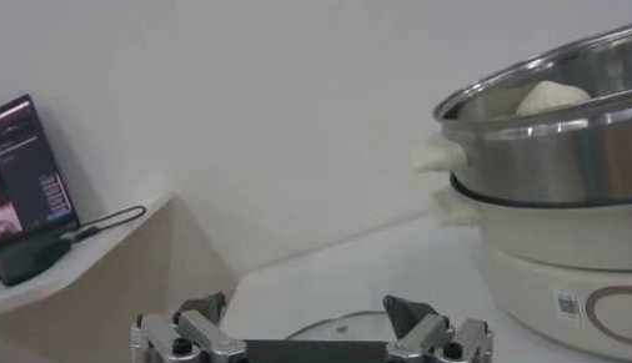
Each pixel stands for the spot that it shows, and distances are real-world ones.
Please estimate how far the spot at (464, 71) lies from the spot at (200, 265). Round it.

59 centimetres

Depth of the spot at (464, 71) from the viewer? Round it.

67 centimetres

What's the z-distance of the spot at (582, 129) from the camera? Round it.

27 centimetres

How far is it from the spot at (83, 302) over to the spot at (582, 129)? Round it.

93 centimetres

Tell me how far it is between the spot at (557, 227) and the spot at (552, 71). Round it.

25 centimetres

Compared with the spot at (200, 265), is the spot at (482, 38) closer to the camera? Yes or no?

yes

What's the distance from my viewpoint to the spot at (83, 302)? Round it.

85 centimetres

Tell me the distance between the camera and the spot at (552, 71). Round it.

48 centimetres

